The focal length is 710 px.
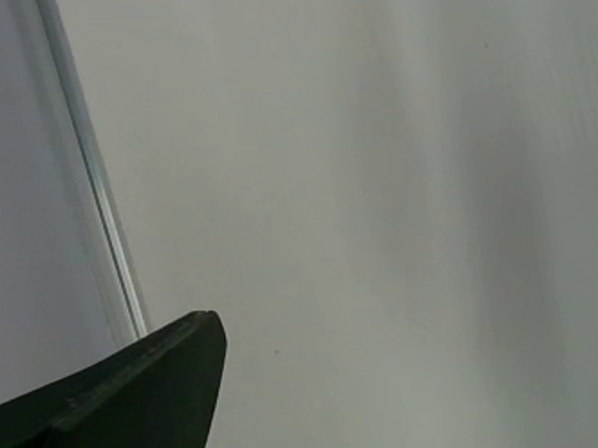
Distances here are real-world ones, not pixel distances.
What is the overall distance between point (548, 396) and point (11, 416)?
0.661 feet

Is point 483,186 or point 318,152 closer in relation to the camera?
point 483,186

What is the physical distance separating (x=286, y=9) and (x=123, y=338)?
198 millimetres

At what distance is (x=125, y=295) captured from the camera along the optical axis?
14.62 inches

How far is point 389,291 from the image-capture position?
0.273m

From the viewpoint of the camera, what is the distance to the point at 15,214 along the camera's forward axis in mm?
384

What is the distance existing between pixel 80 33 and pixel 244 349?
0.155 meters

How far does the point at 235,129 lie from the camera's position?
0.968 feet

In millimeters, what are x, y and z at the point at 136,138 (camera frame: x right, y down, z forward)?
(-69, -37, 324)

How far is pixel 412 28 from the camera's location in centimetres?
24.7

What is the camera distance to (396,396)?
0.282 m

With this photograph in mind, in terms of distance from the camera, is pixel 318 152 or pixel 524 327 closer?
pixel 524 327

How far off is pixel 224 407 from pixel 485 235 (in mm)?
152

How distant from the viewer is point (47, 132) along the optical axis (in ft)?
1.257

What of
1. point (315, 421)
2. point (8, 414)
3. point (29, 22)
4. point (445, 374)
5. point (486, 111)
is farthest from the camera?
point (29, 22)

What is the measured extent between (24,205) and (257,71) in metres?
0.167

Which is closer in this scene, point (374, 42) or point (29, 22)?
point (374, 42)

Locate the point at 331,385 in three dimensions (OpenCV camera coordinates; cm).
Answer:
(1.4, 6.8, 29.7)

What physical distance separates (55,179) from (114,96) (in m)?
0.084

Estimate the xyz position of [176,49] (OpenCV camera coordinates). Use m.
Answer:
(-0.049, -0.071, 0.302)

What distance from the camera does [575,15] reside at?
21.7 cm

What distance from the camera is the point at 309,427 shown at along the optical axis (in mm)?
307

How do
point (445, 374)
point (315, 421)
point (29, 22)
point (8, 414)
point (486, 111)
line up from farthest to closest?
point (29, 22) > point (315, 421) > point (445, 374) > point (486, 111) > point (8, 414)
